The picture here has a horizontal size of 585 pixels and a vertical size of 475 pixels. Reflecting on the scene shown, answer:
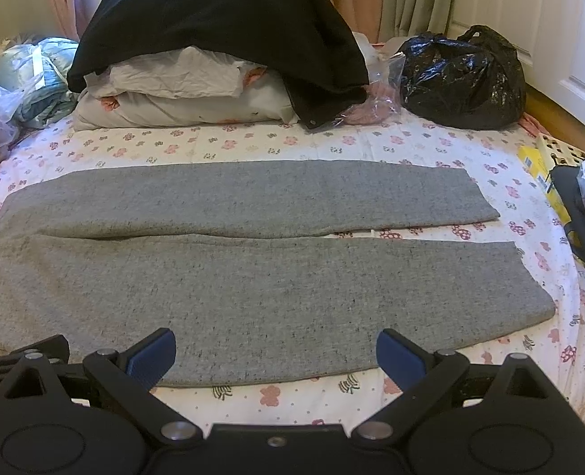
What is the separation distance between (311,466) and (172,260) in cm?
36.0

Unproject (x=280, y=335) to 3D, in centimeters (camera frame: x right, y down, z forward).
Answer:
(-1.1, 9.2, 30.7)

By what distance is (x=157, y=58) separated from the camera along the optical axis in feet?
1.82

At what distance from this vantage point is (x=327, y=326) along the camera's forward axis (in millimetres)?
313

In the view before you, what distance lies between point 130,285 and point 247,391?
0.605 ft

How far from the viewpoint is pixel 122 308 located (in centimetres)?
32.2

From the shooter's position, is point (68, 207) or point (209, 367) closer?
point (209, 367)

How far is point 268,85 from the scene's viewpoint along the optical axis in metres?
0.60

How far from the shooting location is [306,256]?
0.38 m

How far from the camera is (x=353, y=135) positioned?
61.3 centimetres

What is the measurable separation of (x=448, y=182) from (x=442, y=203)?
2.60 inches

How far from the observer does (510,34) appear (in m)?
0.74

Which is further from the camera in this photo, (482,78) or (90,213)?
(482,78)

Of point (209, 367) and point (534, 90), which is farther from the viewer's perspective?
point (534, 90)

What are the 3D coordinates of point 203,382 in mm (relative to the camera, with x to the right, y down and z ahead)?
(-78, 127, 267)

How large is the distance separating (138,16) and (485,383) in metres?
0.76

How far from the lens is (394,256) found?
1.256 ft

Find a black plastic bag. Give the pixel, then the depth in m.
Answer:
[463,81], 0.614 m
